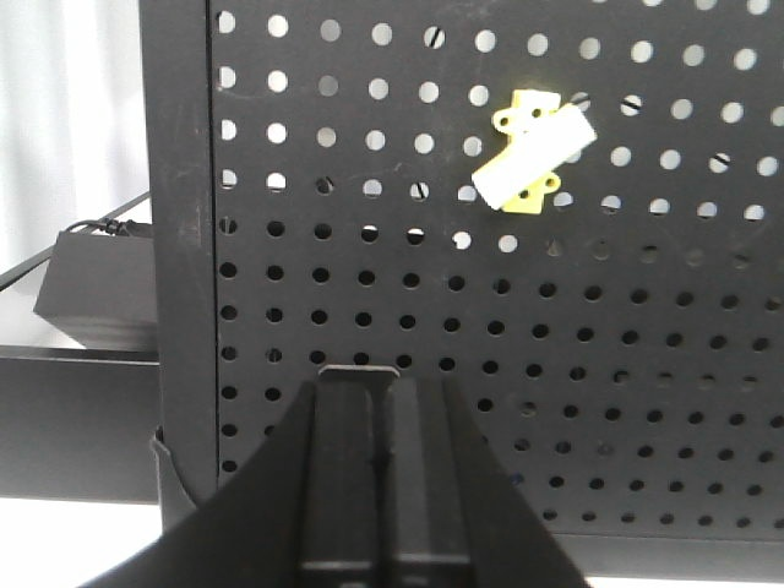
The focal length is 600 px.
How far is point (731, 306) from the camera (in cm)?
20.7
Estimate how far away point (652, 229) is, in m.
0.197
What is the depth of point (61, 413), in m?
0.244
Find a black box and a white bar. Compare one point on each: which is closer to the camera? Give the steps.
Black box: at (91, 287), depth ≈ 25.4 cm
White bar: at (532, 158), depth ≈ 17.8 cm
Depths: 17.8 < 25.4
Answer: white bar
